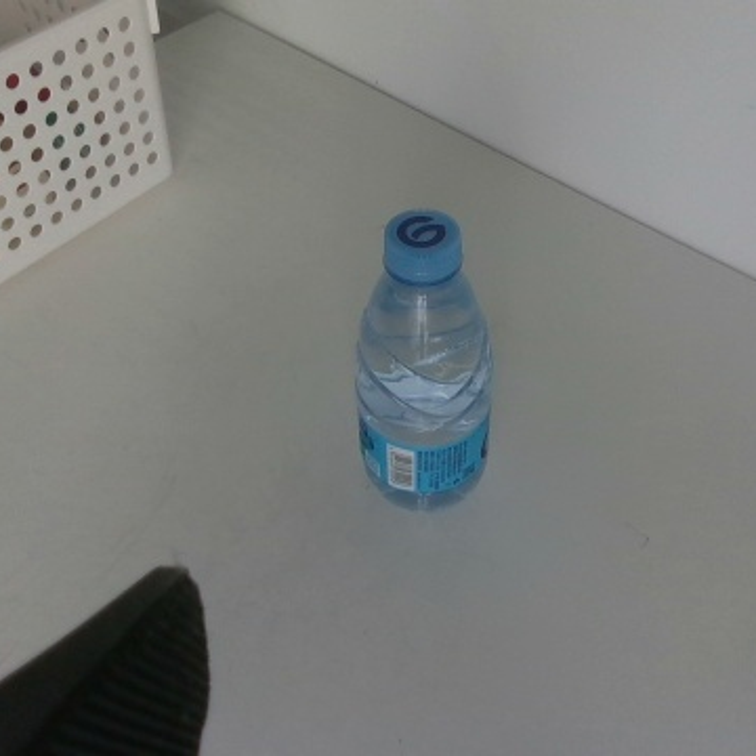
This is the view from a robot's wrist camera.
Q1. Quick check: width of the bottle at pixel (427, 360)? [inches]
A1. 2.3 inches.

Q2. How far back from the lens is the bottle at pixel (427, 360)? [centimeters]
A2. 40.3 centimeters.

